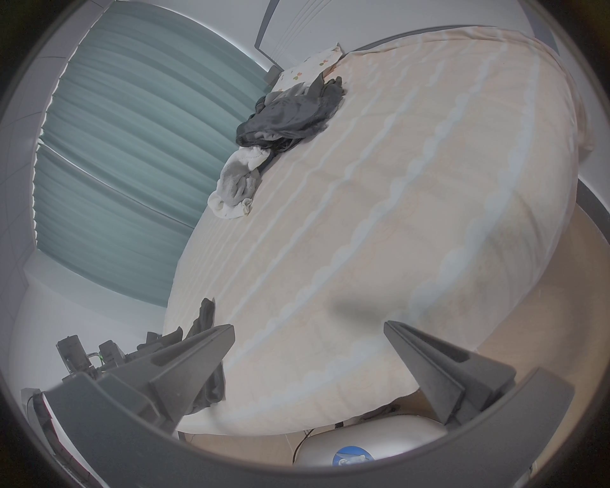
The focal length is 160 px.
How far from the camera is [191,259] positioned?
2.682 ft

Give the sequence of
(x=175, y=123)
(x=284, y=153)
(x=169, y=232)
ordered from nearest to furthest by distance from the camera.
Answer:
1. (x=284, y=153)
2. (x=175, y=123)
3. (x=169, y=232)

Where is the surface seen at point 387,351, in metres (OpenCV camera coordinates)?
(0.058, 0.075, 0.096)

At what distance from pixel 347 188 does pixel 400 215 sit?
7.8 centimetres

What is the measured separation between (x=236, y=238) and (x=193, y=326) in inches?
10.35

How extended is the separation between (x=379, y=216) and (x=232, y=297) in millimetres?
277

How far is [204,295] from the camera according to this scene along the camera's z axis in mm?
413

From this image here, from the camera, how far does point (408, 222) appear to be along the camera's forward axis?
121mm

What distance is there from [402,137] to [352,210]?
108 mm

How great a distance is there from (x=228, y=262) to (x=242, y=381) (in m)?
0.249

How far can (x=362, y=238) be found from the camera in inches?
5.78

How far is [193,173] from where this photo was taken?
1.317 meters

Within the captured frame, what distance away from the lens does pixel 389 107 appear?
0.181 metres

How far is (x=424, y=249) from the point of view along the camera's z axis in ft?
0.346

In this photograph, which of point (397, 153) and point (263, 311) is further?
point (263, 311)

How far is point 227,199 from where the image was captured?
39.6 cm

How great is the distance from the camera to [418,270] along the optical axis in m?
0.104

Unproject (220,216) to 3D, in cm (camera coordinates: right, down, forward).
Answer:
(-29.8, -9.9, 53.9)

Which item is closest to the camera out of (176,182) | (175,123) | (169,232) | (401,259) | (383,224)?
(401,259)

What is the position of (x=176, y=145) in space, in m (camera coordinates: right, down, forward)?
(-1.154, -0.898, 1.100)

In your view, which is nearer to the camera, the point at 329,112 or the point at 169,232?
the point at 329,112

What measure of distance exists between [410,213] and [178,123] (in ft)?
5.902

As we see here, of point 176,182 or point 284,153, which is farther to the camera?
point 176,182
